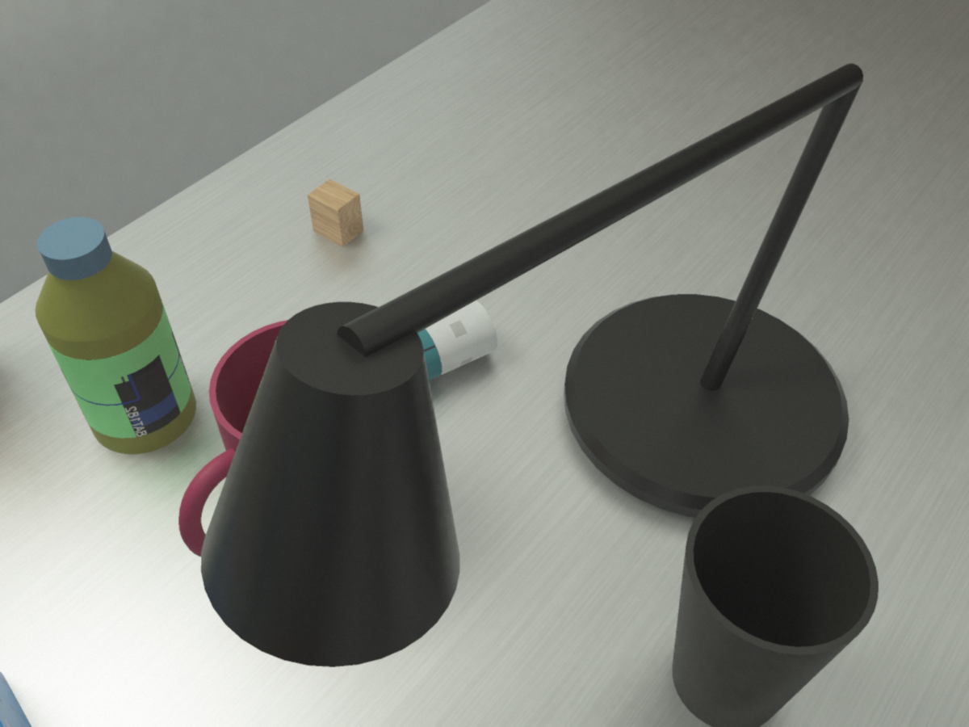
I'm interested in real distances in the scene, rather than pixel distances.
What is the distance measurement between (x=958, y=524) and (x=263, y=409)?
0.396m

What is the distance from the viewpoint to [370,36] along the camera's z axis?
103.6 centimetres

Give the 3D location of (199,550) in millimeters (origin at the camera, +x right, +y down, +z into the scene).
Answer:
(-130, 85, 434)

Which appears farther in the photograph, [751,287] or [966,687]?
[751,287]

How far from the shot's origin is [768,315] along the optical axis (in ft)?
1.882

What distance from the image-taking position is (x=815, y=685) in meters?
0.441

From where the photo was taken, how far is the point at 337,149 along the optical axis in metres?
0.709

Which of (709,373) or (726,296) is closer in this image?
(709,373)

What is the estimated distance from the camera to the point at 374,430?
0.830 feet

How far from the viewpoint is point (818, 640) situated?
1.313 ft

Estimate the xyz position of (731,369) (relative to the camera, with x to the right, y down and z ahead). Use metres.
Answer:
(0.141, 0.003, 0.545)

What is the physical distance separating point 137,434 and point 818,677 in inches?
14.36

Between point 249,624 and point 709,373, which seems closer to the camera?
point 249,624

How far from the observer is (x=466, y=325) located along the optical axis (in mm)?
548

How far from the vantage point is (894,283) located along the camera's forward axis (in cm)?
61.9

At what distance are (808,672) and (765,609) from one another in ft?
0.240

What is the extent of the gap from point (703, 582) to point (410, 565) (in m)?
0.186
